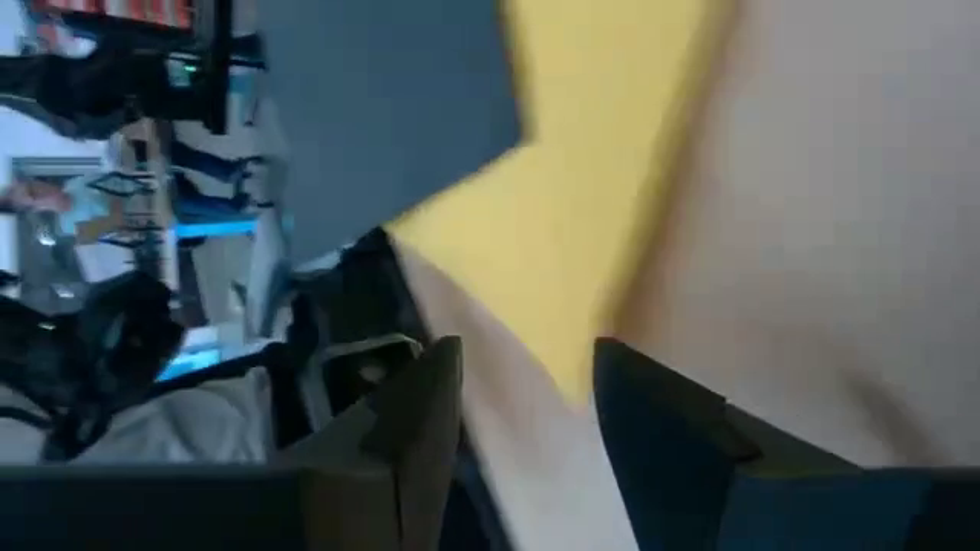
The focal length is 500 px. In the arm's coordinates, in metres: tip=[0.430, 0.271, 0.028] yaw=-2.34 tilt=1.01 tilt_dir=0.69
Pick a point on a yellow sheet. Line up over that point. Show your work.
Yellow sheet: at (536, 231)
Going straight down, the gripper lands at: (638, 331)
Gap right in the image ~ -0.039 m
Gap up in the image ~ 0.019 m
Image right, in the arm's axes = (cos(yaw), sin(yaw)) = (cos(-2.34), sin(-2.34)) = (-0.696, -0.718)
Image up, in the arm's axes = (-sin(yaw), cos(yaw)) = (0.718, -0.696)
Move = gap right * image right + gap up * image up = -0.039 * (-0.696, -0.718) + 0.019 * (0.718, -0.696) = (0.041, 0.015) m
Goal = tip + move = (0.430, 0.271) + (0.041, 0.015) = (0.471, 0.286) m
Distance to move = sqrt(0.041**2 + 0.015**2) = 0.044 m
Lined up before the move (within 0.02 m)? 0.044 >= 0.02, so no
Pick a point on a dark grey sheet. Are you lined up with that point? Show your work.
Dark grey sheet: at (392, 84)
Going straight down, the gripper lands at: (638, 331)
Gap right in the image ~ -0.133 m
Gap up in the image ~ 0.069 m
Image right, in the arm's axes = (cos(yaw), sin(yaw)) = (cos(-2.34), sin(-2.34)) = (-0.696, -0.718)
Image up, in the arm's axes = (-sin(yaw), cos(yaw)) = (0.718, -0.696)
Move = gap right * image right + gap up * image up = -0.133 * (-0.696, -0.718) + 0.069 * (0.718, -0.696) = (0.142, 0.047) m
Goal = tip + move = (0.430, 0.271) + (0.142, 0.047) = (0.572, 0.318) m
Distance to move = sqrt(0.142**2 + 0.047**2) = 0.150 m
Lined up (within 0.02 m)? 0.150 >= 0.02, so no
